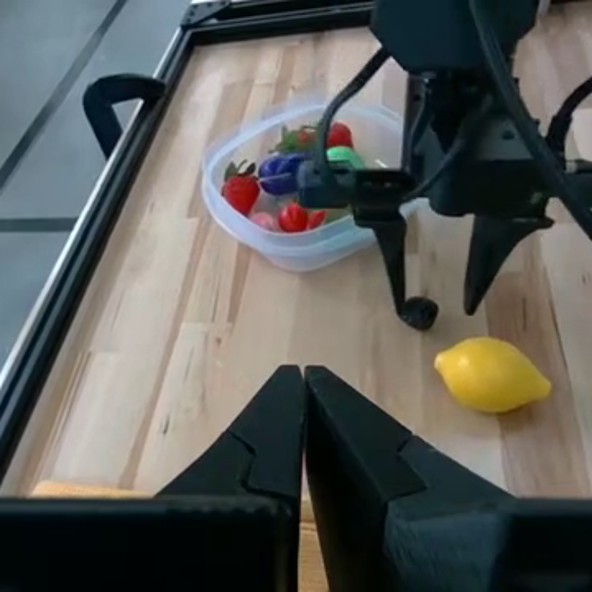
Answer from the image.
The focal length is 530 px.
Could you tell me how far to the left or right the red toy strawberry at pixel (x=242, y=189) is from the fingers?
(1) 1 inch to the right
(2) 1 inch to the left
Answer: (2) 1 inch to the left
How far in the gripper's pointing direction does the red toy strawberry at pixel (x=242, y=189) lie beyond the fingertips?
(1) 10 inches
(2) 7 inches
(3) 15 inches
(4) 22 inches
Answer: (3) 15 inches
